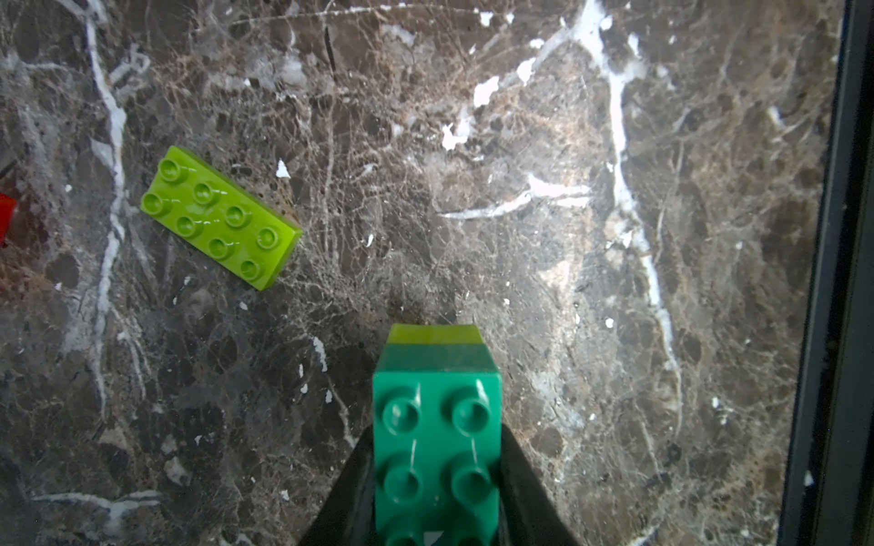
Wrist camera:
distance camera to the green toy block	6.9 cm
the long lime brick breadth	3.3 cm
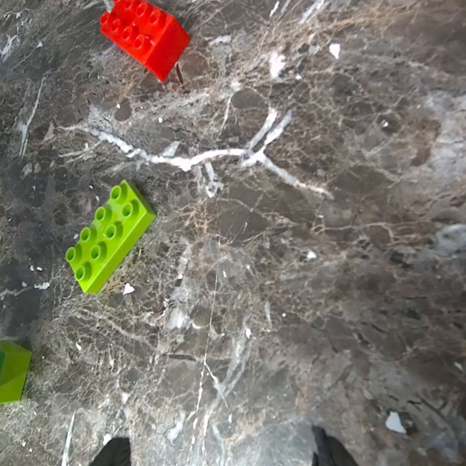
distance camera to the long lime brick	21.8 cm
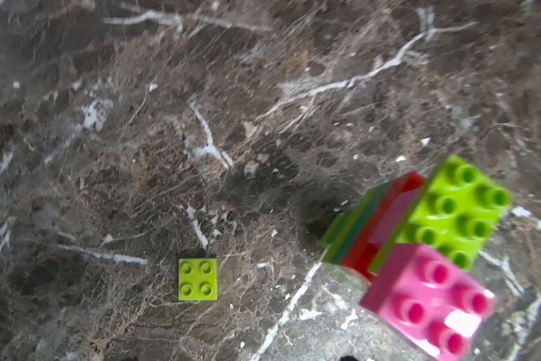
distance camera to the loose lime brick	22.8 cm
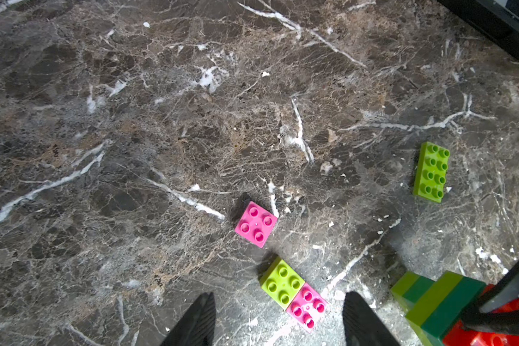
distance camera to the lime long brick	27.9 cm
